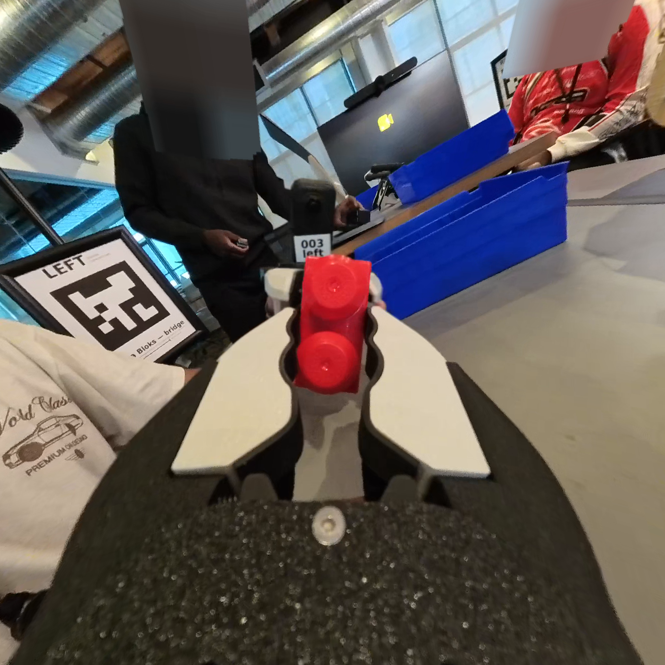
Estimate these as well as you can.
I need to know if the red block at [329, 331] is closer than 20 centimeters to the camera. Format: JSON
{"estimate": true}
How far does the surface at [454, 68] lie from the point of view of this shot? [cm] Format: JSON
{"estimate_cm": 398.5}
From the camera, how far is the surface at [313, 260]? [cm] Format: JSON
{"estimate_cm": 11.6}
Tell me the distance between the surface at [407, 215] and the surface at [313, 260]. [cm] Format: JSON
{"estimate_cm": 73.1}
